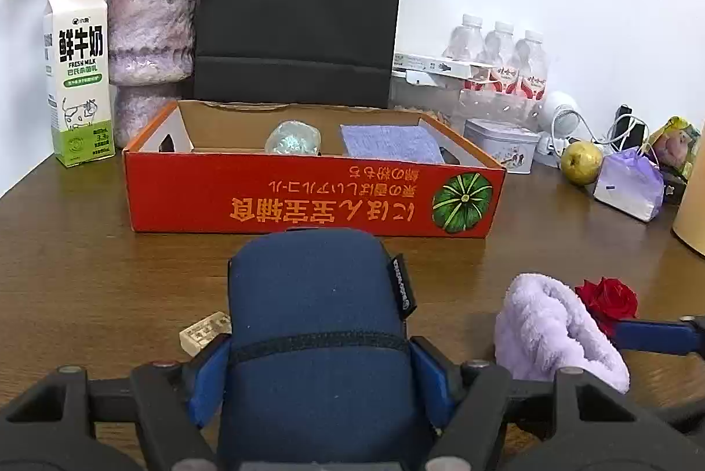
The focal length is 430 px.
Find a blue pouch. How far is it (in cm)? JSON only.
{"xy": [319, 338], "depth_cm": 13.0}
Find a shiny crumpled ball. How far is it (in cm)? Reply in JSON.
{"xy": [293, 137], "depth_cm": 46.4}
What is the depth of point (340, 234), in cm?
17.3
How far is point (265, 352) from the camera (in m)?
0.129
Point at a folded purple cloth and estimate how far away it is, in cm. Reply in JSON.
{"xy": [392, 143], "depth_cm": 43.9}
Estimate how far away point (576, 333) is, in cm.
18.9
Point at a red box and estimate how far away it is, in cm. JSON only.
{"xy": [313, 201], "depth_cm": 34.9}
